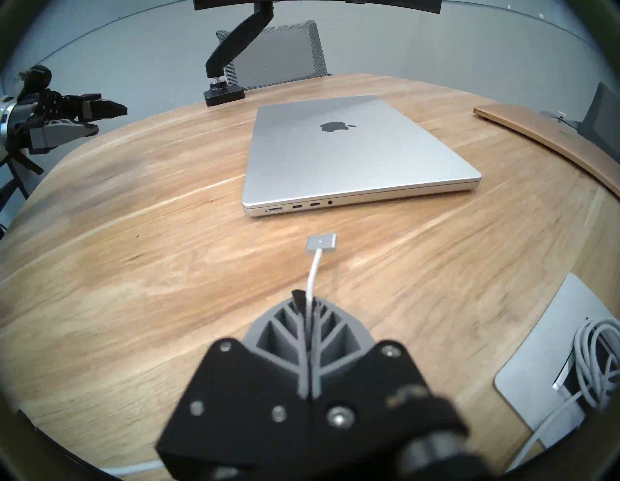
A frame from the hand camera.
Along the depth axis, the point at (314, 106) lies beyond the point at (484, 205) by 19.4 cm.
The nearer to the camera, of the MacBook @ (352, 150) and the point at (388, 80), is the MacBook @ (352, 150).
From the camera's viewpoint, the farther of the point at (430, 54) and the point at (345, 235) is the point at (430, 54).
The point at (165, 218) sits 21.7 cm from the camera.
